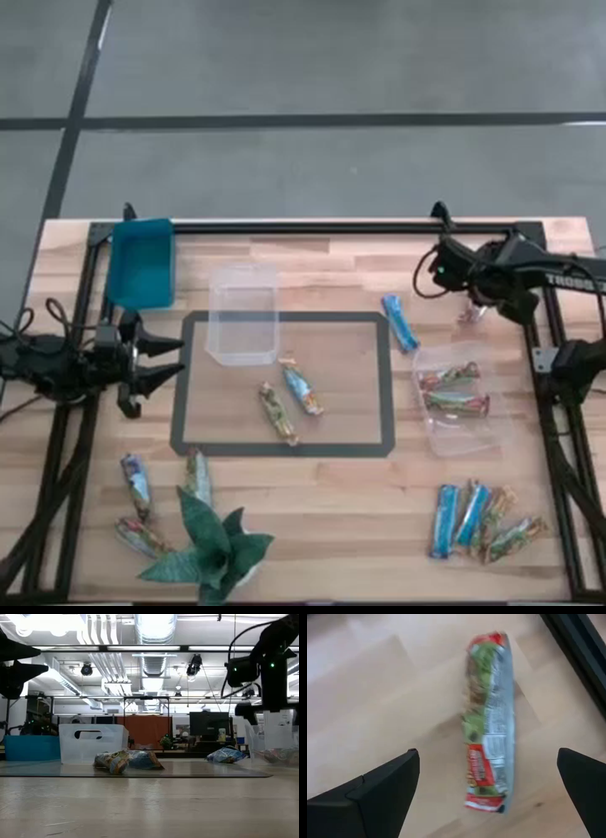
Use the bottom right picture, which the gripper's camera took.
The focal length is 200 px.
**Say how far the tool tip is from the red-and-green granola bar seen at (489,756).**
It measures 40 mm.

